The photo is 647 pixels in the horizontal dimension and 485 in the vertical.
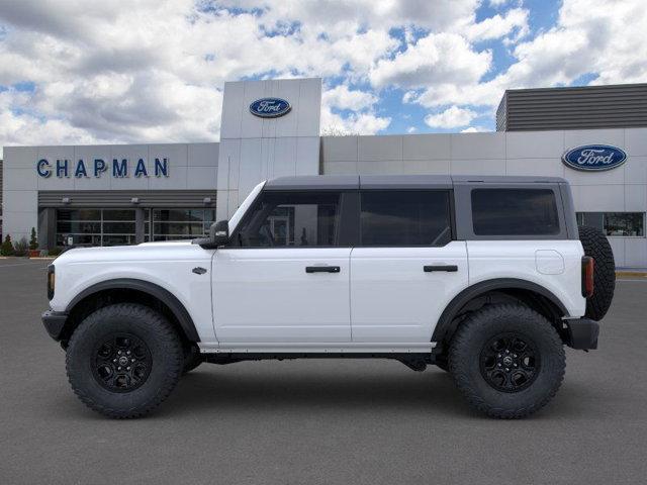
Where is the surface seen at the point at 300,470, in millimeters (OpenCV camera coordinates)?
(-142, 1419, 3672)

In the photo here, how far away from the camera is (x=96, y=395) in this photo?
4.73m

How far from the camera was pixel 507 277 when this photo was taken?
478 cm

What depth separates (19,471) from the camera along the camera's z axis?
3664 mm

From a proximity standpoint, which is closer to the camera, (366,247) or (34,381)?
(366,247)

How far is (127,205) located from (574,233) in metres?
30.2

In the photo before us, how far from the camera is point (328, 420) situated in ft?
15.5

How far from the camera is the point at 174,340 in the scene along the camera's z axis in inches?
189

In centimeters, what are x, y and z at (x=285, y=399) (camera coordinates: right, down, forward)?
(-35, 144, 539)

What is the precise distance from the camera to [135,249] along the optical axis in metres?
5.01

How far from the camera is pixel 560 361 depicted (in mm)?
4699

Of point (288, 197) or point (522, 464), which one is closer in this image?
point (522, 464)

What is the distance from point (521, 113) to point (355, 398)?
38040mm

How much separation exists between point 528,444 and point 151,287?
3.11m

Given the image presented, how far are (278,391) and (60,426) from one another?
6.39ft

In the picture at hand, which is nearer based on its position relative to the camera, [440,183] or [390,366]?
[440,183]

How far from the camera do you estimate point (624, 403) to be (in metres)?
5.18

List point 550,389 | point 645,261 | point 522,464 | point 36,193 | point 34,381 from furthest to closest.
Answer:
point 36,193 → point 645,261 → point 34,381 → point 550,389 → point 522,464

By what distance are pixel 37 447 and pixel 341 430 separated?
2154 mm

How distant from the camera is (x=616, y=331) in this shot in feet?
30.1

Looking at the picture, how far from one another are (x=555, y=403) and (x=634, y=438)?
96 cm

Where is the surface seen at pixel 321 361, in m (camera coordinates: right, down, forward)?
(-0.02, 1.45, 7.20)

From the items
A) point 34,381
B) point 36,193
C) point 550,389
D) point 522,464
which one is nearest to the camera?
point 522,464
